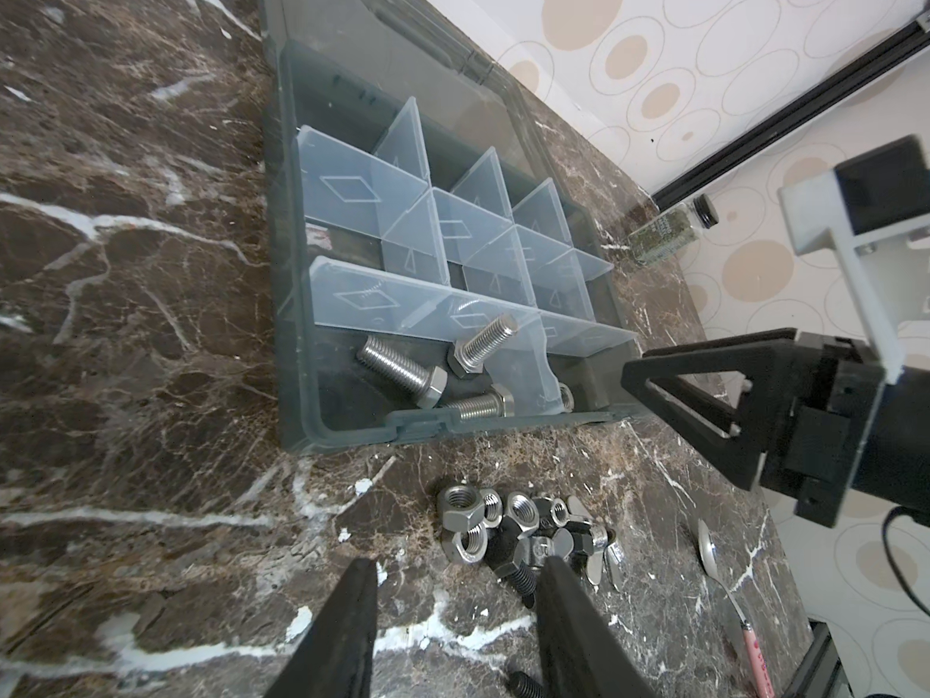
Looking at the image, how far left or right of the fingertips is the screw located at x=422, y=382? Use centimeters.
Answer: 1.6 centimetres to the left.
How far is it, along the gripper's heading, from the fingertips to the screw located at x=422, y=382? Use centimeters.
Answer: Roughly 13.2 centimetres.
